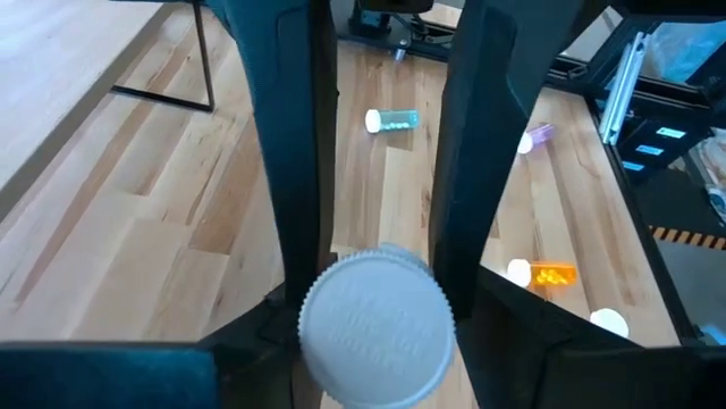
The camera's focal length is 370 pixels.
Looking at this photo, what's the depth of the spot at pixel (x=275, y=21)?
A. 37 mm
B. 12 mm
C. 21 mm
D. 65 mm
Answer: D.
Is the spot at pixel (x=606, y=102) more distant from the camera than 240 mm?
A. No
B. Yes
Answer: B.
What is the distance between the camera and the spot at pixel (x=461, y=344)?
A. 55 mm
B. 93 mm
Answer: B.
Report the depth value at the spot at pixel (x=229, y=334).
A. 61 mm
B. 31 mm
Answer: A.
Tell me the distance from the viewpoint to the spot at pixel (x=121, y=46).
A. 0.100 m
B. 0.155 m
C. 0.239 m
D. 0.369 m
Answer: C.
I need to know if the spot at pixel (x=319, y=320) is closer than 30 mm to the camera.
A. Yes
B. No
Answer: B.
